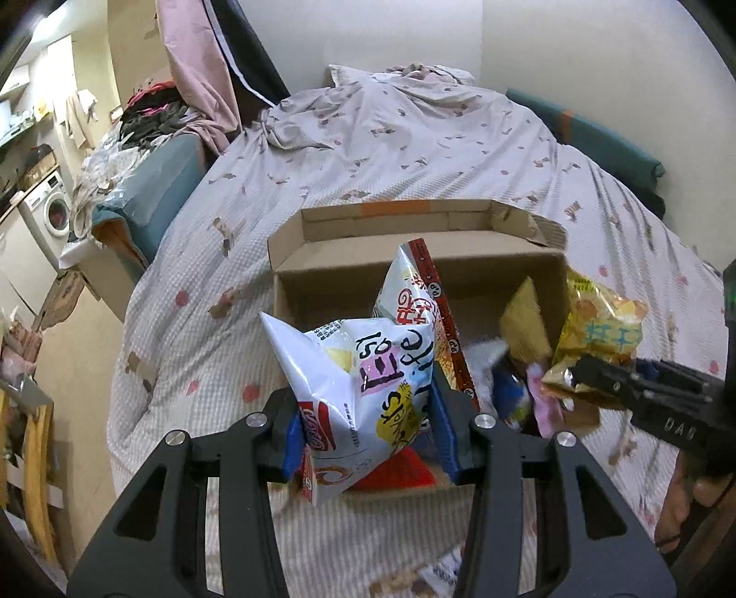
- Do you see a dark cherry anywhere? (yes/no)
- no
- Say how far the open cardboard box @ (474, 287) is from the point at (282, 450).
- 10.7 inches
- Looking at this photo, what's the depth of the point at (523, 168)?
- 24.4 inches
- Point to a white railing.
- no white railing in view
